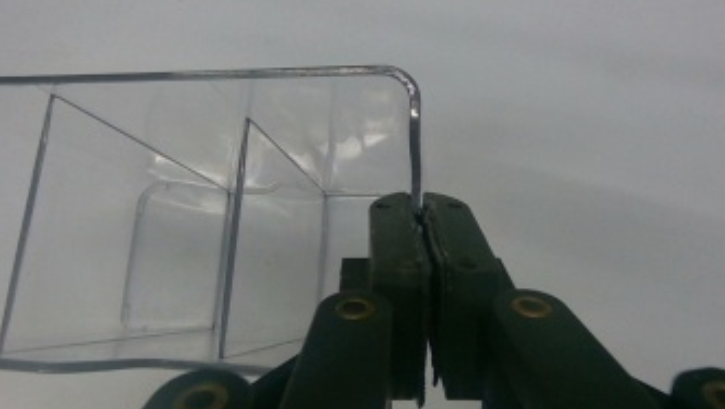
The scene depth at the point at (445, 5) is 20cm.
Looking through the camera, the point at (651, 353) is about 16cm away.
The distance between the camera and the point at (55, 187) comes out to 22cm.
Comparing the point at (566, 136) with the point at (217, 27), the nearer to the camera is the point at (566, 136).
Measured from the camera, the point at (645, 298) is 16cm away.
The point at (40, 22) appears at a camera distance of 24cm.
